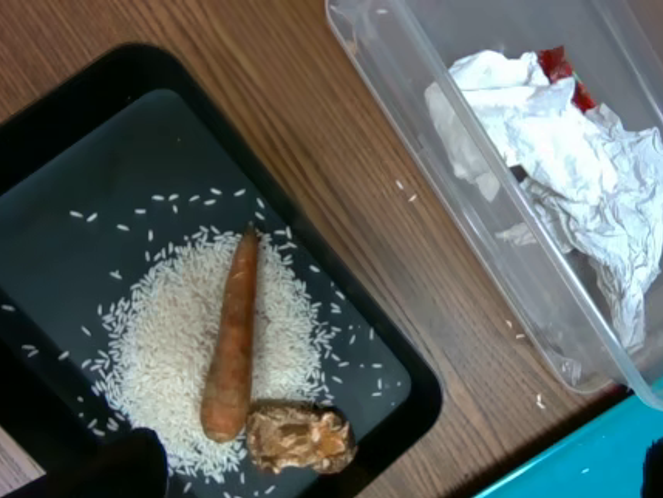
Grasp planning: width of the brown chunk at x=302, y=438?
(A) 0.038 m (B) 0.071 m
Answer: (A)
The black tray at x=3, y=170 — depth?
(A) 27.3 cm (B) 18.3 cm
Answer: (A)
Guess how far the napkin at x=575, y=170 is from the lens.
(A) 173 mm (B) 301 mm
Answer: (B)
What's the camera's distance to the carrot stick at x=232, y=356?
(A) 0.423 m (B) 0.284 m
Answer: (B)
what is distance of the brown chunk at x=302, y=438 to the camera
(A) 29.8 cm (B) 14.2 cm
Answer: (A)
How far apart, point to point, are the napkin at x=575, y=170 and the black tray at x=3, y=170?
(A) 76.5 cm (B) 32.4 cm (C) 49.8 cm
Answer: (B)
